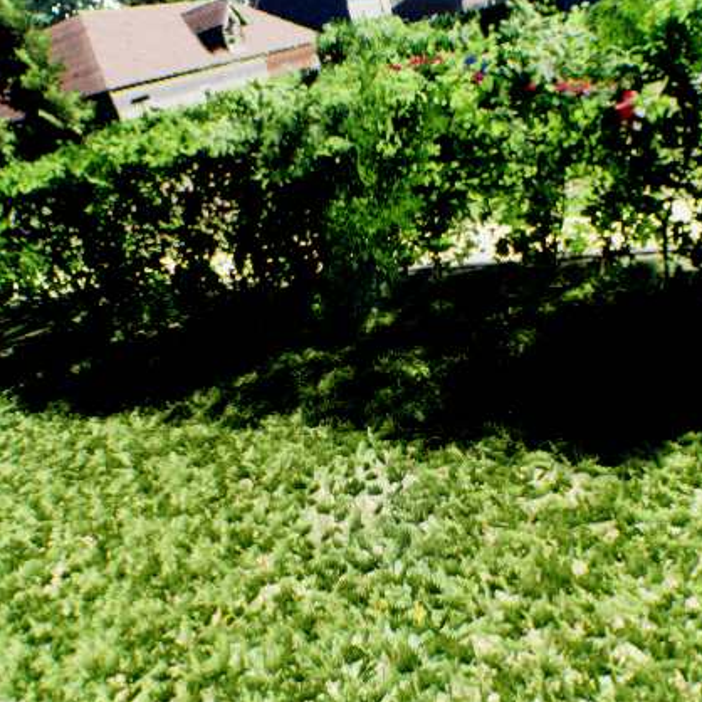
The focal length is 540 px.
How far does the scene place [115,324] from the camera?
20.6ft

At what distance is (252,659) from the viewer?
84.5 inches

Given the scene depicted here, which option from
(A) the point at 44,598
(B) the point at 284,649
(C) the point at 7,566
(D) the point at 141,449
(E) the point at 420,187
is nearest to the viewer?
(B) the point at 284,649

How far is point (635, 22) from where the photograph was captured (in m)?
2.80

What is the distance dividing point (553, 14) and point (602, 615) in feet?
216

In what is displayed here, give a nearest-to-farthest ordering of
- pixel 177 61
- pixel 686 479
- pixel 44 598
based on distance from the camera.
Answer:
pixel 686 479 → pixel 44 598 → pixel 177 61

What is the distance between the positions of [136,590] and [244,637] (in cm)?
67

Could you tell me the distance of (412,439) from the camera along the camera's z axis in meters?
3.09

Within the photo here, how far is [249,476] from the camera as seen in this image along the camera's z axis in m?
3.21

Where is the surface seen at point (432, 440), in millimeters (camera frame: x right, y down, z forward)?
(460, 509, 2946)

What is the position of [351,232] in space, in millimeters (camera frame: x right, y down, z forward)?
(18, -912, 4296)

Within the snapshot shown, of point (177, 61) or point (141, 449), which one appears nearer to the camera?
point (141, 449)

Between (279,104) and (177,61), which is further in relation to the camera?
(177,61)

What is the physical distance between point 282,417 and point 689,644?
254 centimetres

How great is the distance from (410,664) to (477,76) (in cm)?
668

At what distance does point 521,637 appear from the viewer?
6.28 ft

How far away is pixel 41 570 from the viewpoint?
2965 mm

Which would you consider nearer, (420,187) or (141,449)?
(141,449)

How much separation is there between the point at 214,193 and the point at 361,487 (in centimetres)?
283

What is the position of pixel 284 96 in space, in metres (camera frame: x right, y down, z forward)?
(-0.46, -1.80, 4.01)

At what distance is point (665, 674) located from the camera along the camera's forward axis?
63.4 inches

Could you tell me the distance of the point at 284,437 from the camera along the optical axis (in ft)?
11.1

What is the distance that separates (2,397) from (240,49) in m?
40.6
